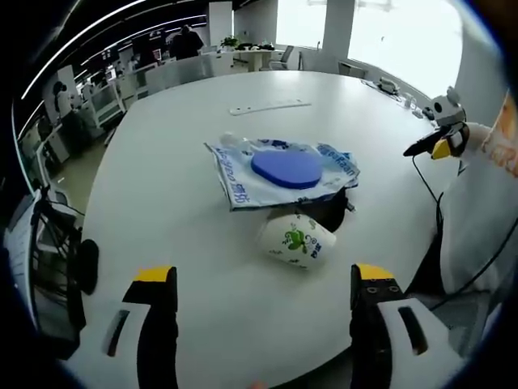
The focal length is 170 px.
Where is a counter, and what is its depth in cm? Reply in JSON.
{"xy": [162, 162], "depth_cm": 33.2}
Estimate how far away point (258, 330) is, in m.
0.156
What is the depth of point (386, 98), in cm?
85.3
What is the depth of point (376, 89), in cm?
98.6
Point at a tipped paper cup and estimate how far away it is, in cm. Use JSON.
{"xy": [296, 240], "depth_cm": 17.9}
